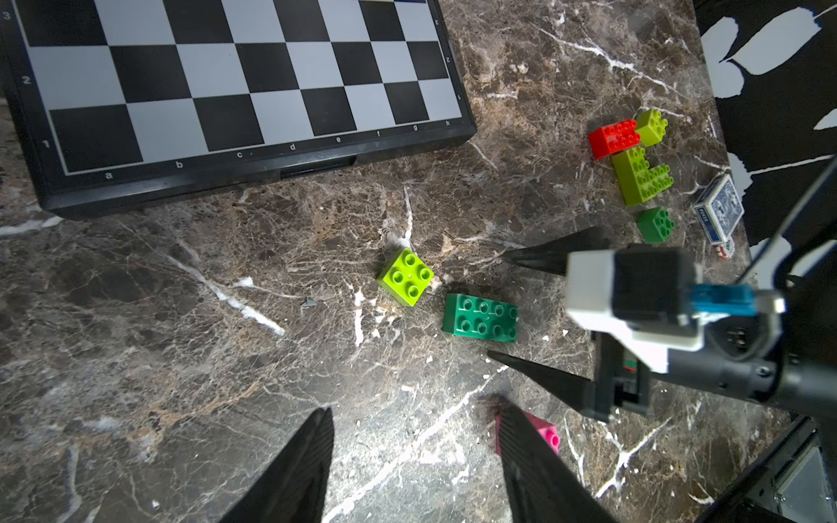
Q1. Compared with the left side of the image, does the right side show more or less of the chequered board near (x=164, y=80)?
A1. Less.

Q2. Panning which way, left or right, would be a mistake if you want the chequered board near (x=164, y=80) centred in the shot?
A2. Right.

